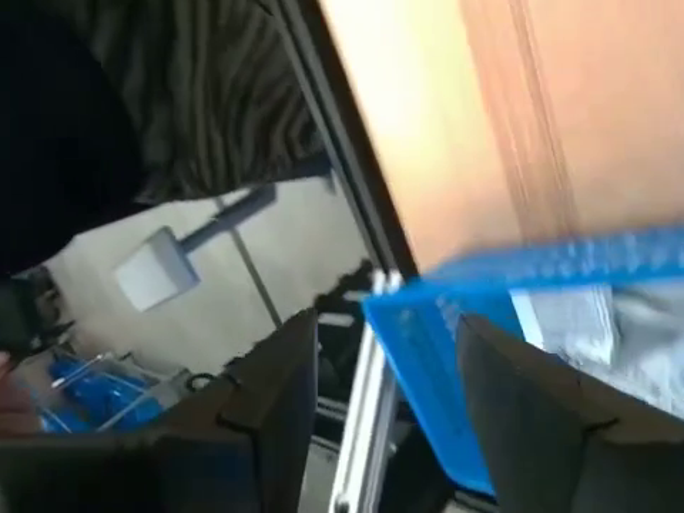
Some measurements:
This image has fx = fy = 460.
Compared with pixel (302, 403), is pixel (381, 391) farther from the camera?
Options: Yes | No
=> Yes
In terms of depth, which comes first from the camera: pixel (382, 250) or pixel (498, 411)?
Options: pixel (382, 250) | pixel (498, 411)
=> pixel (498, 411)
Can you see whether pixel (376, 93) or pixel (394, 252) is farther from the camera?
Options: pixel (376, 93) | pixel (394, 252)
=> pixel (394, 252)
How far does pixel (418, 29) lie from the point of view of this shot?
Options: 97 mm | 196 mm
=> 196 mm
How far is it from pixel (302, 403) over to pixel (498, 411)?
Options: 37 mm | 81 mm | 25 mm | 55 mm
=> 37 mm
